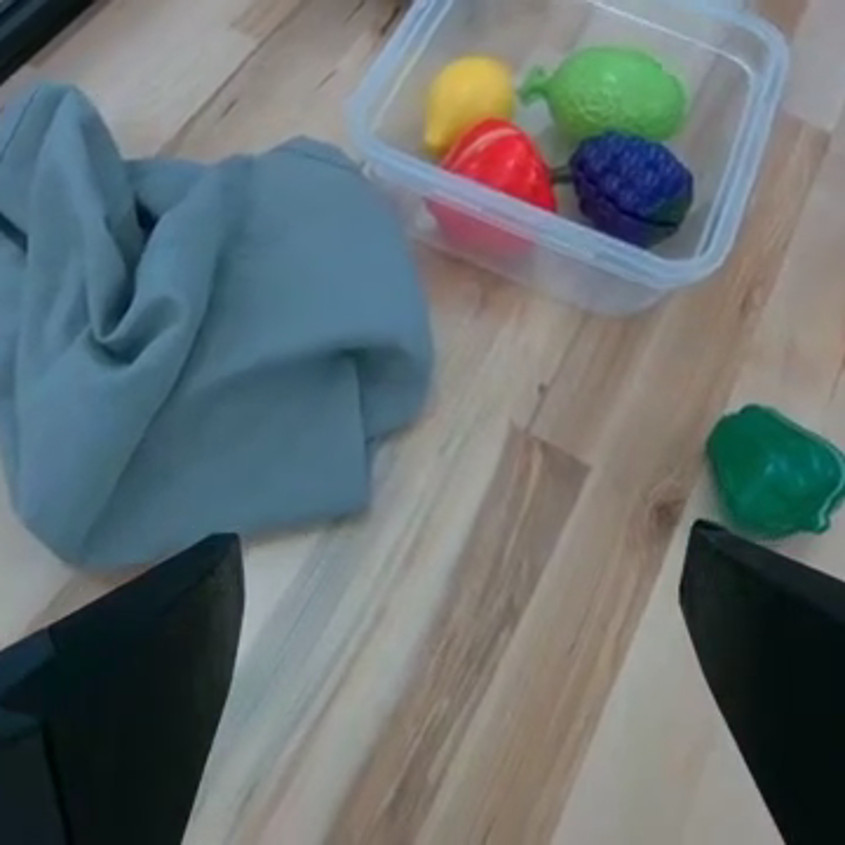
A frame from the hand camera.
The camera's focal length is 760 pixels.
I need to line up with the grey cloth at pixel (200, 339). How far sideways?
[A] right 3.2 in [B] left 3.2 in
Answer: [B]
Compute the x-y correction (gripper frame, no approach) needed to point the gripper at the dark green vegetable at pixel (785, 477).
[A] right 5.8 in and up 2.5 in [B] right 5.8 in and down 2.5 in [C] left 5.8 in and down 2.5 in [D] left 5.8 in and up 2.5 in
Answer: [B]
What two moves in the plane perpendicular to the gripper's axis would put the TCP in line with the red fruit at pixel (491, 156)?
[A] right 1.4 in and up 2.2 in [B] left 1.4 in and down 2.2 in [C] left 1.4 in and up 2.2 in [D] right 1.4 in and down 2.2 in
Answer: [A]
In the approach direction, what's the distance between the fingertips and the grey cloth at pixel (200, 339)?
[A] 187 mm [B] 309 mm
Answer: [A]
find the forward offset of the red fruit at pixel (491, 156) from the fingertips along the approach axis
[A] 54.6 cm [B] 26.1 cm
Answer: [B]
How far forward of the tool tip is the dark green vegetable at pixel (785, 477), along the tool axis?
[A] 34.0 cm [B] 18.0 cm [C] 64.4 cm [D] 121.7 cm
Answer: [B]
